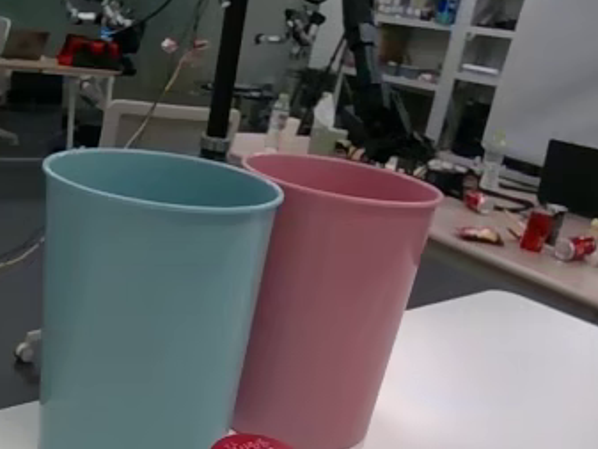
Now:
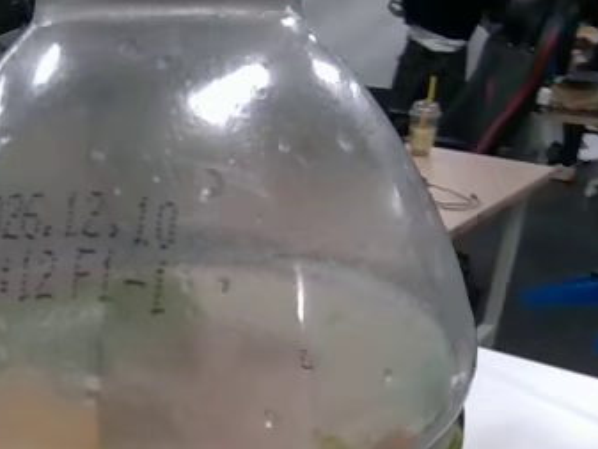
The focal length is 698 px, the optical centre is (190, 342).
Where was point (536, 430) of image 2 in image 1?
out of view
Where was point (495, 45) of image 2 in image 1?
out of view
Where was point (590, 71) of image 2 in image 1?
out of view
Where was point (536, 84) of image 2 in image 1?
out of view
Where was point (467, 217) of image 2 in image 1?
out of view
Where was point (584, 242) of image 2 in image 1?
out of view
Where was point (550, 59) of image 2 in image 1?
out of view
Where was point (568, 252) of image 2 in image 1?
out of view
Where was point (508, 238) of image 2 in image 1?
out of view
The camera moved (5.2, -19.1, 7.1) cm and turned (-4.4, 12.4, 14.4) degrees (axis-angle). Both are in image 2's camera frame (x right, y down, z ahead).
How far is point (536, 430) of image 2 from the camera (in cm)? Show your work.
Same point in image 1: out of view, so can't triangulate
Estimated depth ≈ 81.1 cm
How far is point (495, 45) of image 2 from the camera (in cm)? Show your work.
Same point in image 1: out of view, so can't triangulate
Estimated depth ≈ 285.1 cm
